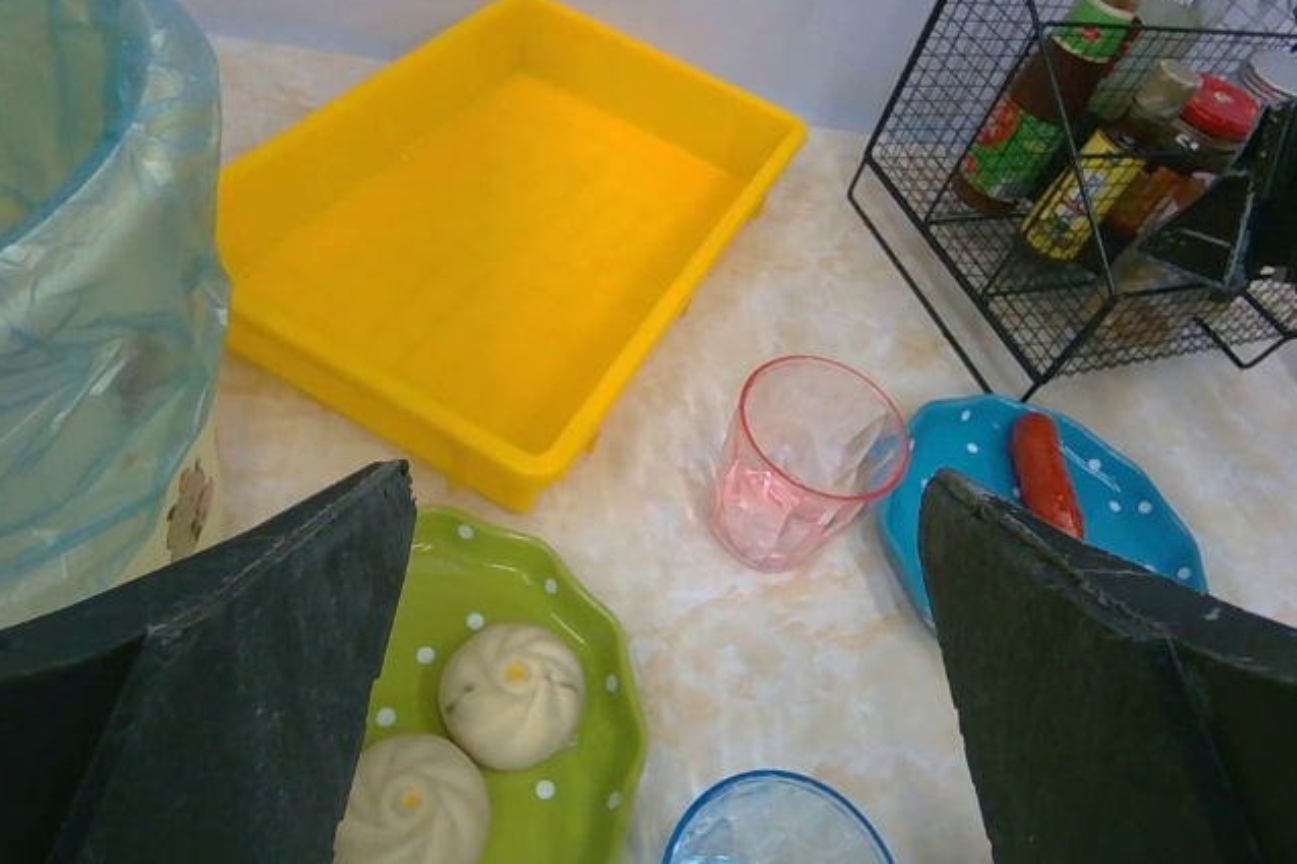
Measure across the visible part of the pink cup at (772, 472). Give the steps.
True size ~ 10.4 cm
Opposite edges: (716, 520), (876, 385)
Size in pixels = sqrt((876 - 716)**2 + (520 - 385)**2) = 209 px
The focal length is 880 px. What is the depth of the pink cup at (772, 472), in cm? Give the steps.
Depth = focal length * true size / size in pixels = 880 * 10.4 / 209 = 43.8 cm
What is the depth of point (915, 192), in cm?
70.9
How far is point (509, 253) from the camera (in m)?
0.561
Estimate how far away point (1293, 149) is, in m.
0.445
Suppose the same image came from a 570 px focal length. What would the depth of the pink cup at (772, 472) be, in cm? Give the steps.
Depth = focal length * true size / size in pixels = 570 * 10.4 / 209 = 28.4 cm
